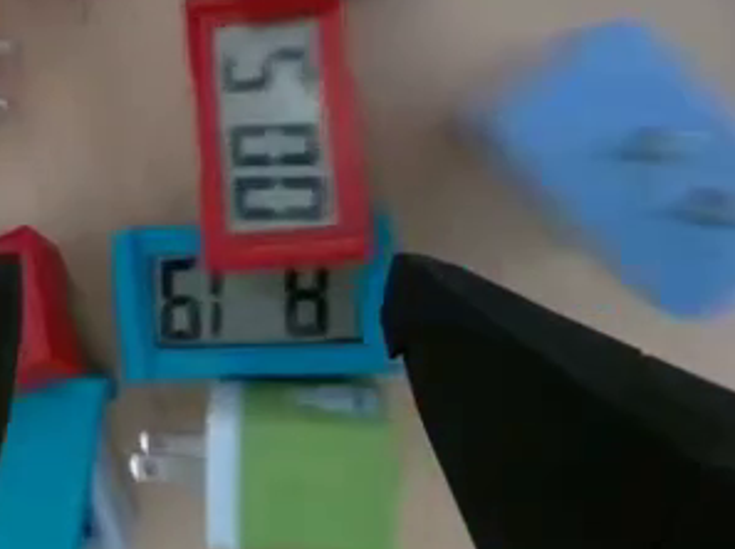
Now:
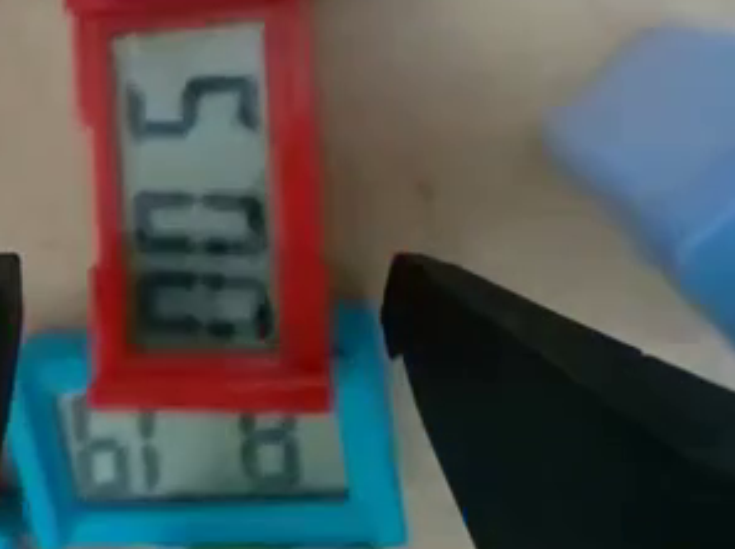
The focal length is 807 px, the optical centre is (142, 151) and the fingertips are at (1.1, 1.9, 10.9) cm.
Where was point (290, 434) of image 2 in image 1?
[322, 294]
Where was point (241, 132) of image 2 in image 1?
[303, 87]
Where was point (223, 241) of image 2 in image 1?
[293, 156]
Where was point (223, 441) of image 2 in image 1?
[272, 299]
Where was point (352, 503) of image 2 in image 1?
[365, 344]
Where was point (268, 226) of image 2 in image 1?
[321, 148]
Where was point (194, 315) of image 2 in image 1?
[270, 204]
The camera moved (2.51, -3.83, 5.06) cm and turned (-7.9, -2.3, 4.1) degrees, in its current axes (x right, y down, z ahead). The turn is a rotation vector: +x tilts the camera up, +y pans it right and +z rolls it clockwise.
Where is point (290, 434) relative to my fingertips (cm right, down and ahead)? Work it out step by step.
Match in image 1: (322, 294)
Lens distortion: small
With the camera's turn undone = (322, 294) rotated by (7.9, 2.3, -4.1) degrees = (359, 168)
Shift in y = 168 - 434 = -266 px
Pixels from centre = 168 - 151 = 17 px
Depth = (focal length * move down - pixels from centre * move ahead) / shift = (807 * (-3.83) - 17 * 5.06) / (-266) = (-3090.81 - 86.02) / (-266) = -3176.83 / (-266) = 11.9 cm
Right of the camera = (x - centre x) * depth / focal length = (290 - 142) * 11.9 / 807 = 2.2 cm
Down from the camera = (y - centre y) * depth / focal length = (434 - 151) * 11.9 / 807 = 4.2 cm
From the fingertips = (right, down, depth) - fingertips = (2.2, 4.2, 11.9) - (1.1, 1.9, 10.9) = (1.1, 2.3, 1.0) cm
Between the fingers? no
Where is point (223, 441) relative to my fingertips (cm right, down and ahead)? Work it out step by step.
Match in image 1: (272, 299)
Lens distortion: small
With the camera's turn undone = (272, 299) rotated by (7.9, 2.3, -4.1) degrees = (310, 176)
Shift in y = 176 - 441 = -265 px
Pixels from centre = 176 - 151 = 25 px
Depth = (focal length * move down - pixels from centre * move ahead) / shift = (807 * (-3.83) - 25 * 5.06) / (-265) = (-3090.81 - 126.5) / (-265) = -3217.31 / (-265) = 12.1 cm
Right of the camera = (x - centre x) * depth / focal length = (223 - 142) * 12.1 / 807 = 1.2 cm
Down from the camera = (y - centre y) * depth / focal length = (441 - 151) * 12.1 / 807 = 4.3 cm
From the fingertips = (right, down, depth) - fingertips = (1.2, 4.3, 12.1) - (1.1, 1.9, 10.9) = (0.1, 2.4, 1.2) cm
Between the fingers? no
